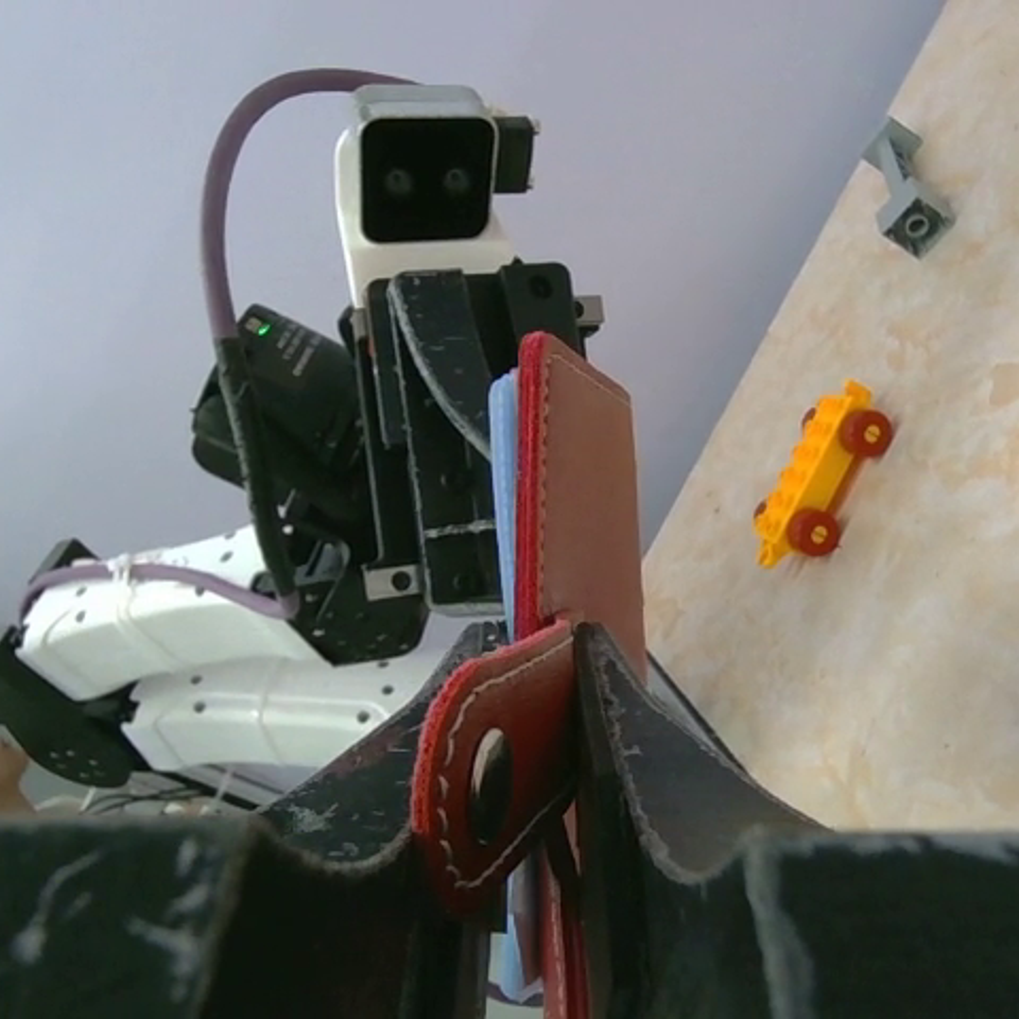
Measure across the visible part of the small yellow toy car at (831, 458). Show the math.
True size ~ 11.1 cm
Endpoints: (780, 558), (867, 391)
Apparent size = sqrt((867 - 780)**2 + (558 - 391)**2) = 188 px
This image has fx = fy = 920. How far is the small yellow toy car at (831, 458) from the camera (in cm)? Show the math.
Depth = focal length * true size / apparent size = 920 * 11.1 / 188 = 54.3 cm
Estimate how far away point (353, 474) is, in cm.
35.9
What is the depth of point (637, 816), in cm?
7.4
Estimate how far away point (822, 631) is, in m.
0.498
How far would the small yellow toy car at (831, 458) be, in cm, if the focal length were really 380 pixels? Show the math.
Depth = focal length * true size / apparent size = 380 * 11.1 / 188 = 22.4 cm
